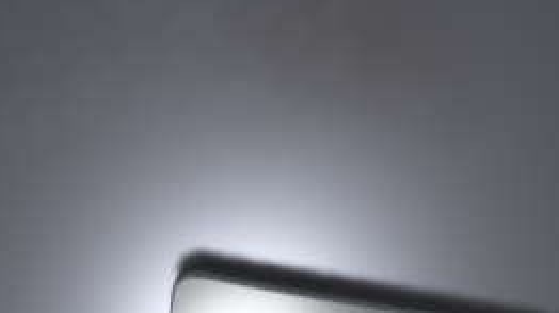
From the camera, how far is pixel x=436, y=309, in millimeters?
249 mm.
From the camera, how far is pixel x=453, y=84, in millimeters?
225 mm.
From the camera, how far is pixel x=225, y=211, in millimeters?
246 mm.
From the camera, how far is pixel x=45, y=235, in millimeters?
255 mm.
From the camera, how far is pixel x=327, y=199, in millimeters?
242 mm.
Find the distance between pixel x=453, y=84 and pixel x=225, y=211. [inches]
3.5 in.
